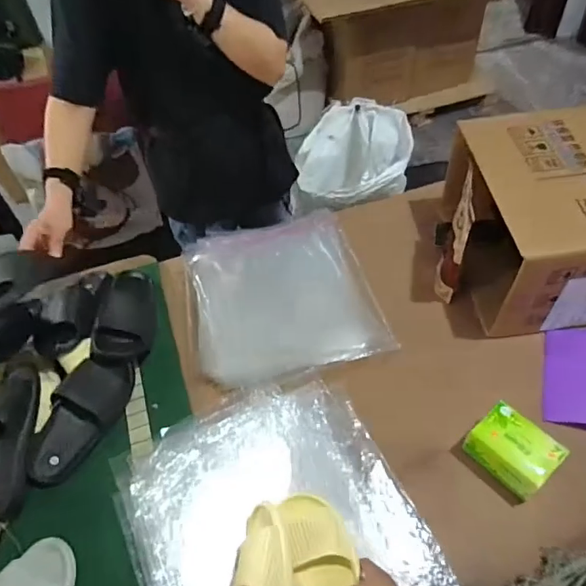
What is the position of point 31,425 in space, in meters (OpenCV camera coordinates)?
(-0.445, 0.234, 0.808)

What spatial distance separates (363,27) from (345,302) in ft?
5.108

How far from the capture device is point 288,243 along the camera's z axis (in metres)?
1.053

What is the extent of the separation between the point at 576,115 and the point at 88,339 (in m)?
1.009

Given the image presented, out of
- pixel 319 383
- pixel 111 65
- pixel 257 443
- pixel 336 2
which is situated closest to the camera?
pixel 257 443

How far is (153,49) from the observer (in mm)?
992

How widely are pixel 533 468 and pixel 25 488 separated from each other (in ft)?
2.681

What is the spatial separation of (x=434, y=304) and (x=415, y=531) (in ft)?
1.590

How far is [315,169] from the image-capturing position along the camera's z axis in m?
1.385

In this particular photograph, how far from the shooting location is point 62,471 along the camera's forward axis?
2.600ft

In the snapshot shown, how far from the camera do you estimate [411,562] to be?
63.5 centimetres

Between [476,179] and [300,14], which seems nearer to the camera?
[476,179]

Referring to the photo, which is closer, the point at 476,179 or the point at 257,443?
the point at 257,443

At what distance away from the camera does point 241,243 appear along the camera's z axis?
1068 mm

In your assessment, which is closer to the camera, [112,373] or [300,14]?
[112,373]

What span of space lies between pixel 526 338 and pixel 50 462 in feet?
2.892

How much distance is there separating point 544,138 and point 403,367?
0.534 metres

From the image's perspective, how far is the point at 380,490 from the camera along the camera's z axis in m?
0.694

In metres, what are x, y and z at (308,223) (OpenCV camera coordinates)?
(0.042, -0.149, 1.083)

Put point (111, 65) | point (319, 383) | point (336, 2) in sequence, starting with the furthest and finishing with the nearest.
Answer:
point (336, 2)
point (111, 65)
point (319, 383)

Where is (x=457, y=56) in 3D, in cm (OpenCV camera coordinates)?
(73.3, -101.2, 211.8)

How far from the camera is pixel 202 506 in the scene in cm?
69.3

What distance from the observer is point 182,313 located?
987 millimetres
